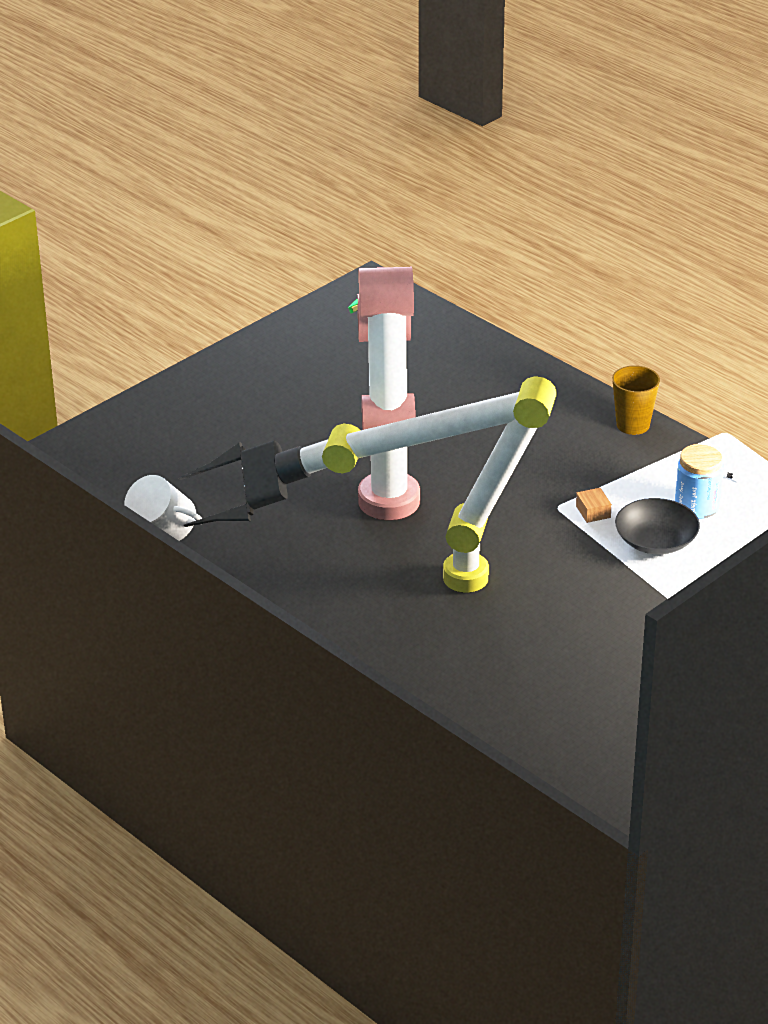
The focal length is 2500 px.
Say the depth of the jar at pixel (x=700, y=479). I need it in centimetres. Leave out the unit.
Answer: 432
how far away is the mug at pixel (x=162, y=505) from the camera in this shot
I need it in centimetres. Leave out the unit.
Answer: 425
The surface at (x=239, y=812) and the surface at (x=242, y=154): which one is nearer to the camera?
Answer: surface at (x=239, y=812)
